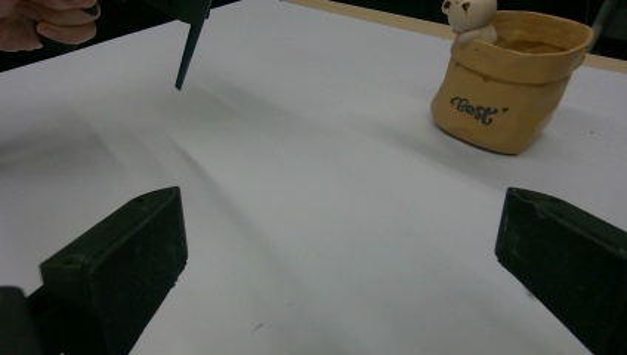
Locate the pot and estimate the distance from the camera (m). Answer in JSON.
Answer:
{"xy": [505, 96], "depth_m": 0.206}

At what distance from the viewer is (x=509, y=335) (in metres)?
0.148

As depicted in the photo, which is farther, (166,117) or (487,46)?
(166,117)

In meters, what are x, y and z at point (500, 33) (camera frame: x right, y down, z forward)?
(0.140, -0.108, 0.239)

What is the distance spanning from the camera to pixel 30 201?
0.246m

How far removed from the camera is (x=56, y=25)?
227mm

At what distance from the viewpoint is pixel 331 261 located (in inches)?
7.28

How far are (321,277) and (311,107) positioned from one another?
0.588 ft

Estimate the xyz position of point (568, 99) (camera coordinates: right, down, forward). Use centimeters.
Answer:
(22.3, -6.7, 27.9)

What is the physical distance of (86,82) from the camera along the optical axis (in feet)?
1.313

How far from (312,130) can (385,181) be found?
3.34 inches

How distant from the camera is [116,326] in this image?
0.196ft

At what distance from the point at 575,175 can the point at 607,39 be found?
1509 mm

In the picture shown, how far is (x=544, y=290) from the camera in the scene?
7.8 cm

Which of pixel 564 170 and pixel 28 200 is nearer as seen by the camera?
pixel 564 170

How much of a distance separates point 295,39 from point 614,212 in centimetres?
38.7

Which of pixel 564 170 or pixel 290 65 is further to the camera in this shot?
pixel 290 65

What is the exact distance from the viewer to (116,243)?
60 mm
